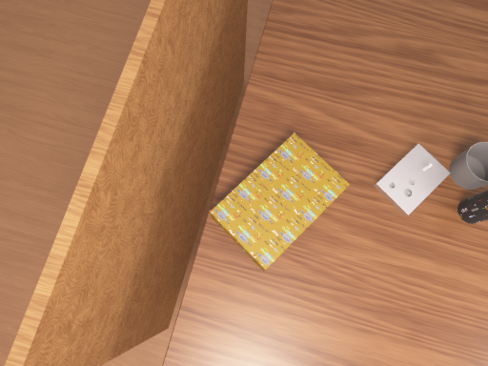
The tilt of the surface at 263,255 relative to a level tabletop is 0 deg.
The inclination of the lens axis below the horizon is 75 deg.
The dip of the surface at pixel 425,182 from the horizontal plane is 0 deg.
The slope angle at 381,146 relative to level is 0 deg.
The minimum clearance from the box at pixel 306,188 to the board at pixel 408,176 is 7 centimeters.
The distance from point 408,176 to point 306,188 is 23 centimeters.
